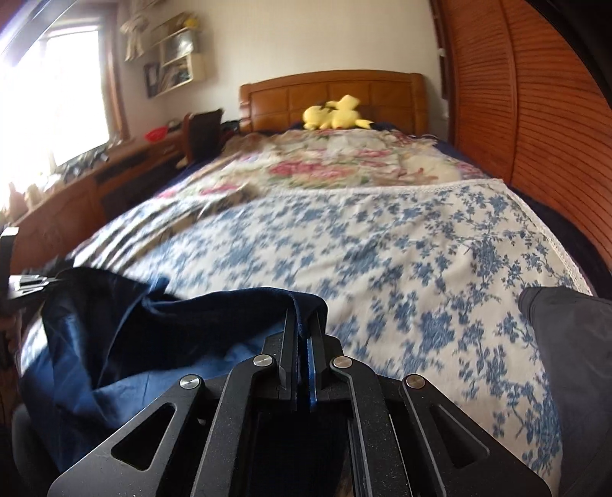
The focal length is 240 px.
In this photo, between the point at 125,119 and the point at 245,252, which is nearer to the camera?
the point at 245,252

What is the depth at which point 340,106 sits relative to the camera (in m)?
1.37

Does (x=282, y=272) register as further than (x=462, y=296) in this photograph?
Yes

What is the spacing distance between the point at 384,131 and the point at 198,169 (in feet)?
3.74

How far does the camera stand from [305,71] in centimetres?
143.4

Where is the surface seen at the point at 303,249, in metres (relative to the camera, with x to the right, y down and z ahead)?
(0.007, -0.007, 0.425)

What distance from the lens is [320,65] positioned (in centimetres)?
138.0

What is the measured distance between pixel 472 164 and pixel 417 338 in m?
0.98

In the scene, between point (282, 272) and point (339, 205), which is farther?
point (339, 205)

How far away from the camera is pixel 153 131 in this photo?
59.21 inches

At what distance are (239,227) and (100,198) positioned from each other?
3.792ft

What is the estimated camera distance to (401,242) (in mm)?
396

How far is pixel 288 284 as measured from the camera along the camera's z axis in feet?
1.16

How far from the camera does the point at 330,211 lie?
0.54m

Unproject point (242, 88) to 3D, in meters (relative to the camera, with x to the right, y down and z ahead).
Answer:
(-0.471, -1.359, 1.553)

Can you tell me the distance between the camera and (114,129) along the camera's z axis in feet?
4.28

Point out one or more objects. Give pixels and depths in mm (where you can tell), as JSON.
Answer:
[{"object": "wardrobe", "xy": [535, 115]}, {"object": "wooden headboard", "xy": [332, 95], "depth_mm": 1430}]

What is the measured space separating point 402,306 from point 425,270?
8.6 centimetres
